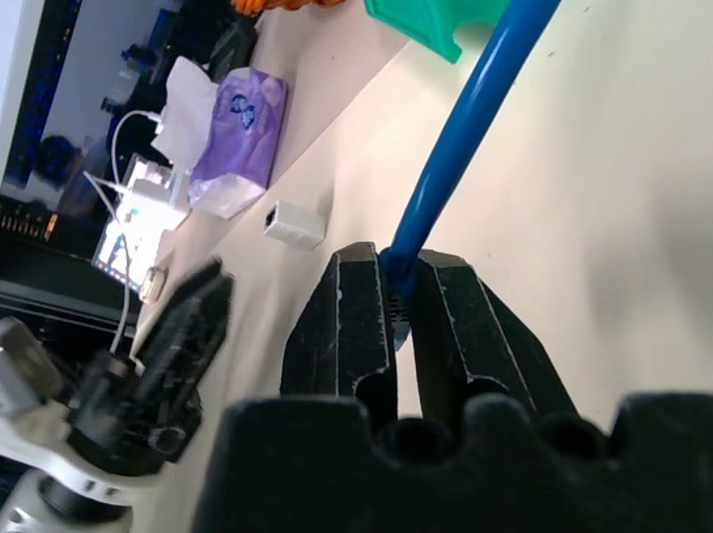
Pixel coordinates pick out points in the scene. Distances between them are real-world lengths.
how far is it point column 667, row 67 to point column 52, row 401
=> Roughly 296mm
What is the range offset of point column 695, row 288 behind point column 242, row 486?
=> Roughly 82mm
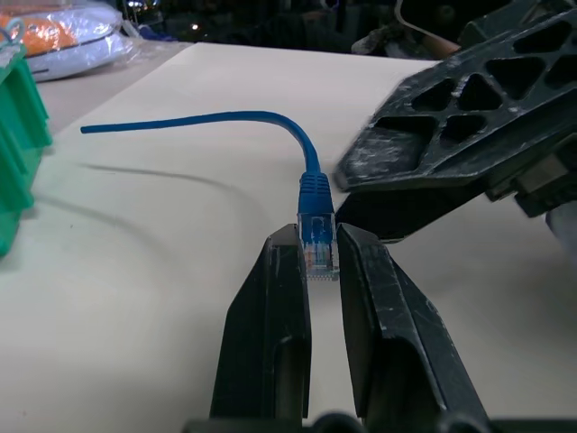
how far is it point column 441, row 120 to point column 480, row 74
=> Roughly 16mm
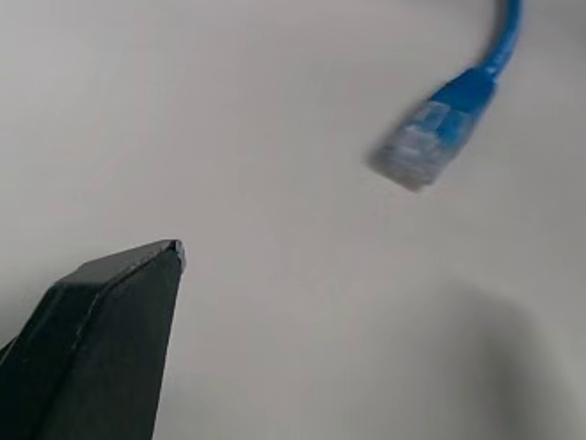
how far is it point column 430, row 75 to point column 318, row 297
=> Roughly 73mm
